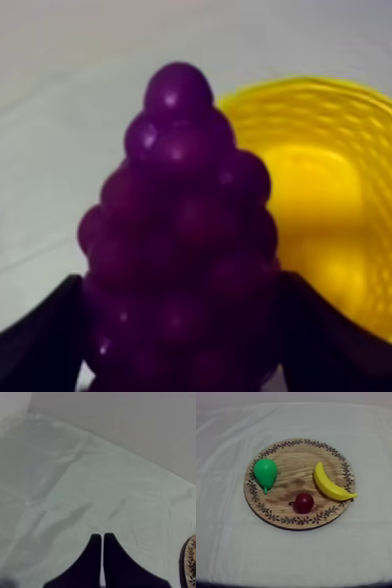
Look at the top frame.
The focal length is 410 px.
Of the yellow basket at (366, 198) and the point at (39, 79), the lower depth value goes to the yellow basket at (366, 198).
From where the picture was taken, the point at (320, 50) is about 426 millimetres away.
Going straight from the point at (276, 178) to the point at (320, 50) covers 164 millimetres.
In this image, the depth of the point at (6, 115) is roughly 485 millimetres.
